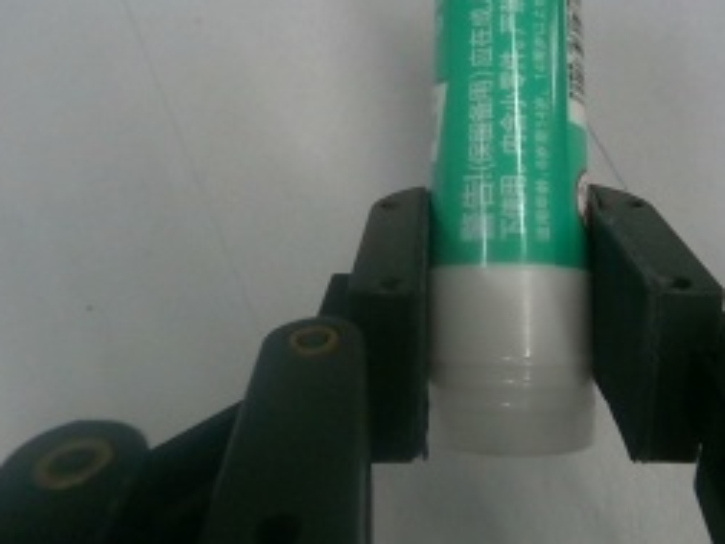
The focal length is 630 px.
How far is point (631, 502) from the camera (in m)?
0.130
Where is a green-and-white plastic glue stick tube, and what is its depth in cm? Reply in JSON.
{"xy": [507, 269], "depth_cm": 8.1}
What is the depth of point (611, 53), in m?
0.157
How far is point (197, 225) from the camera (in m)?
0.149
